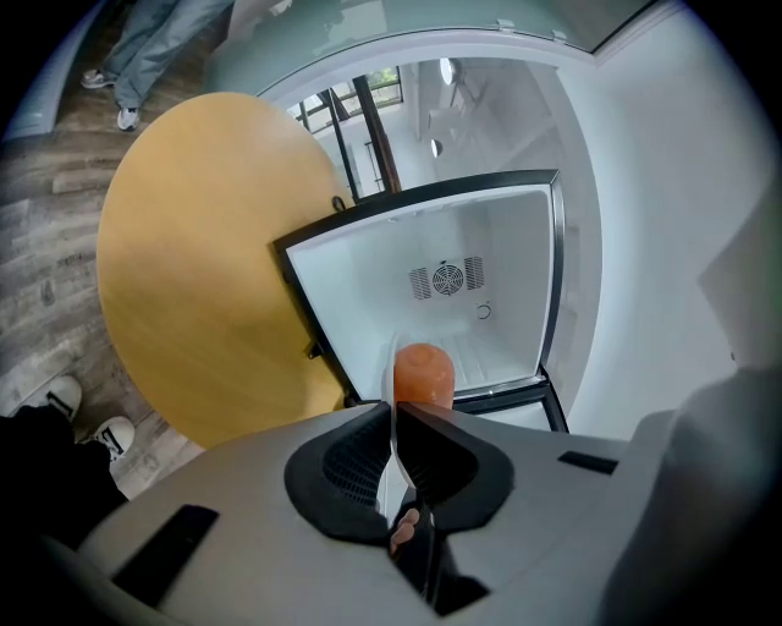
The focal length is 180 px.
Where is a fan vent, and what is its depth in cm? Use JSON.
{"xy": [449, 279], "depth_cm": 46.8}
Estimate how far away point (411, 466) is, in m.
0.09
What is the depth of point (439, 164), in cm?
331.4
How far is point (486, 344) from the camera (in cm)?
45.5
